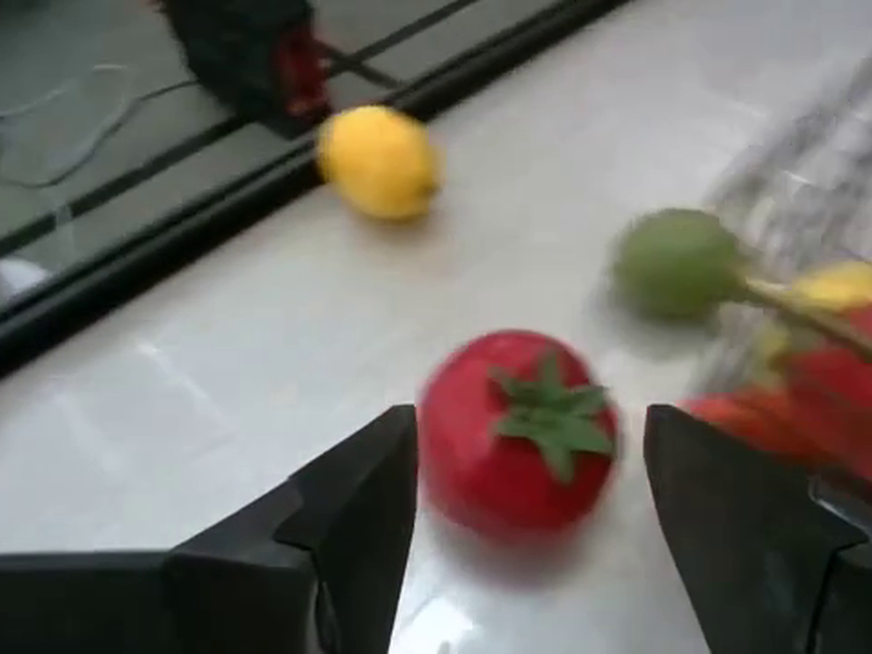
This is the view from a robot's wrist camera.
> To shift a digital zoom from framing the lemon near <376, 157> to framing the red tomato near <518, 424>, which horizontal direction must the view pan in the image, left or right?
Right.
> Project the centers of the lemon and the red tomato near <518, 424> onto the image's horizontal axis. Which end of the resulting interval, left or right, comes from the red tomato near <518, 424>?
Right.
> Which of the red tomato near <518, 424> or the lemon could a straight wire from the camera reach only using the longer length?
The lemon.
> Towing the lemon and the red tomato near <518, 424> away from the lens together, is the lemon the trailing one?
No.
